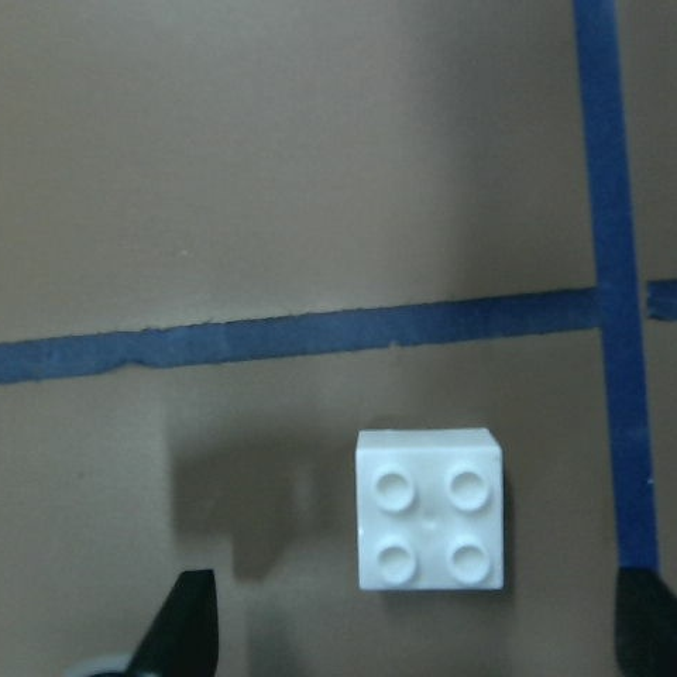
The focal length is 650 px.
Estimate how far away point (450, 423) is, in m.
0.166
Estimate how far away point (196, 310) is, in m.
0.165
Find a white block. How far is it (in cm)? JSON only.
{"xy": [429, 485], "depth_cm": 15.1}
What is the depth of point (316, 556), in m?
0.169
